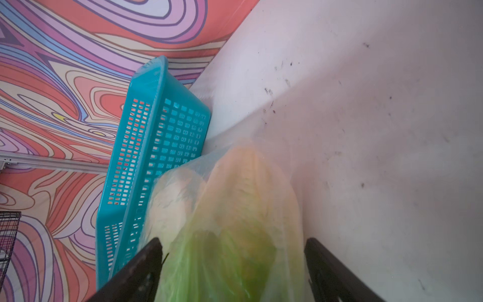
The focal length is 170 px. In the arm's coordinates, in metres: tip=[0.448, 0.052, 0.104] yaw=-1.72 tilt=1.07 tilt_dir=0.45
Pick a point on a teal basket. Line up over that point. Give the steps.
Teal basket: pixel (165, 118)
Where the gripper would land: (306, 236)
Offset right in the picture ≈ -0.143 m
Offset up in the picture ≈ 0.135 m
Picture right, in the arm's axes = (cos(yaw), sin(yaw)) = (cos(-1.72), sin(-1.72)) = (-0.149, -0.989)
Picture up, in the arm's axes = (-sin(yaw), cos(yaw)) = (0.989, -0.149)
Move = offset right * picture right + offset up * picture up = -0.143 * (-0.149, -0.989) + 0.135 * (0.989, -0.149) = (0.155, 0.121) m
New position = tip + move = (0.448, 0.052) + (0.155, 0.121) = (0.603, 0.173) m
Distance to move = sqrt(0.155^2 + 0.121^2) = 0.197 m
Already lined up (within 0.02 m)? 0.197 >= 0.02, so no
